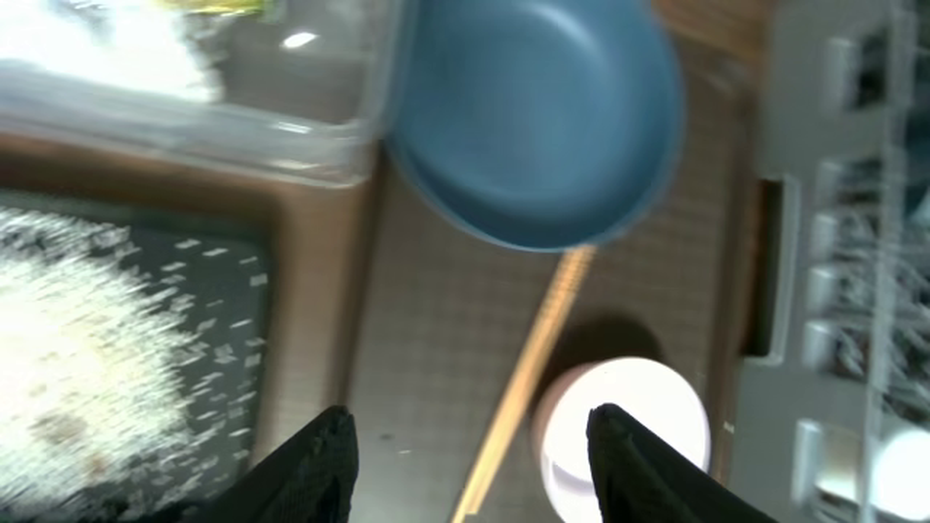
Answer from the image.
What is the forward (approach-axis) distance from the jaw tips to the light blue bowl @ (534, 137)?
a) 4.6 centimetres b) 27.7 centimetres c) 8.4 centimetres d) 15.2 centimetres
b
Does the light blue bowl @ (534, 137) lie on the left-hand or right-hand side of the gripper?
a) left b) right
b
